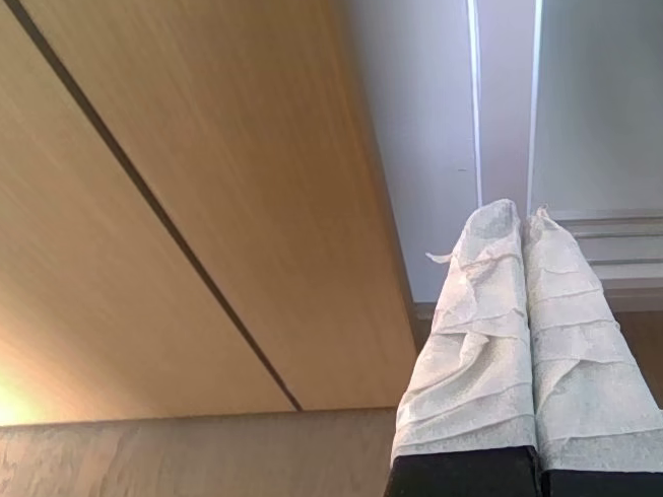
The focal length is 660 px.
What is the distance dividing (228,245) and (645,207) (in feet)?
1.922

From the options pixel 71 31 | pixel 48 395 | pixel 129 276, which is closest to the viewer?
pixel 71 31

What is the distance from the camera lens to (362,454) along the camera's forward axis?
81.0 centimetres

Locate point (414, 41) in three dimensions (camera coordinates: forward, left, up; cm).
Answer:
(49.0, -6.3, 15.5)

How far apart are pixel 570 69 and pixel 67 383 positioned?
2.696ft

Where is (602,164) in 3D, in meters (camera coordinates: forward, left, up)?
(0.884, -0.382, 0.119)

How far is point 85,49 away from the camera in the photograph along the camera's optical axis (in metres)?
0.374

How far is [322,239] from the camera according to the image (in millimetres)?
513

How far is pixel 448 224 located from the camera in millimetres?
682

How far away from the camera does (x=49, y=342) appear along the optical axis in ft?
2.218

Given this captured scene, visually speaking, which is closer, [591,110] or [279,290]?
[279,290]

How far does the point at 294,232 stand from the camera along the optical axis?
0.506 m

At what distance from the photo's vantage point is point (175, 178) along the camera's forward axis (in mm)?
460

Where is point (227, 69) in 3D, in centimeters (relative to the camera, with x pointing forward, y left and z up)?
(37.7, 5.4, 9.8)

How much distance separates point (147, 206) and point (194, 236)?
44 millimetres

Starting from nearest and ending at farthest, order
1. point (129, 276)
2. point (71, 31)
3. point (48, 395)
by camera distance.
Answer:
point (71, 31), point (129, 276), point (48, 395)

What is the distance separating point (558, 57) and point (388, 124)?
0.593 m

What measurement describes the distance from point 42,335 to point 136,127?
0.323m

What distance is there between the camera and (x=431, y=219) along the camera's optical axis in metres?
0.680

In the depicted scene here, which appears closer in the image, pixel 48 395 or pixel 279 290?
pixel 279 290

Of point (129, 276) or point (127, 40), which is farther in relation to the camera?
point (129, 276)

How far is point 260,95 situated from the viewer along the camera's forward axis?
1.289ft

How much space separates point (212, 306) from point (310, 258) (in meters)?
0.120
